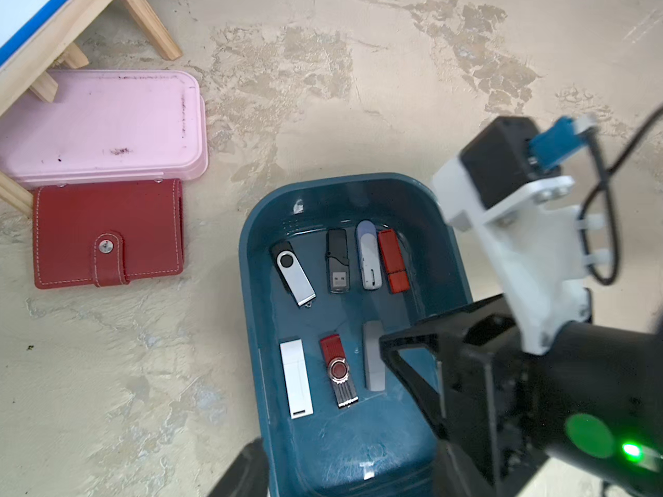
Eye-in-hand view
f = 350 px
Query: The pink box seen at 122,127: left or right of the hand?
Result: Hmm, left.
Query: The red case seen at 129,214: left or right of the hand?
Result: Hmm, left.
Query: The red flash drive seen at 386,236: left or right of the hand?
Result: Hmm, right.
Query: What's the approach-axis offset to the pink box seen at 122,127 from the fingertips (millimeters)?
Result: Around 237mm to go.
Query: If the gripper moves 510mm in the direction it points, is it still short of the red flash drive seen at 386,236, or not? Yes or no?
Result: no
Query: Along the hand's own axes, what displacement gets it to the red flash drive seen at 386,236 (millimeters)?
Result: The gripper should go 28mm right, 37mm down and 238mm forward.
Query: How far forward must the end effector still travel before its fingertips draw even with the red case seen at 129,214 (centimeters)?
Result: About 20.4cm.
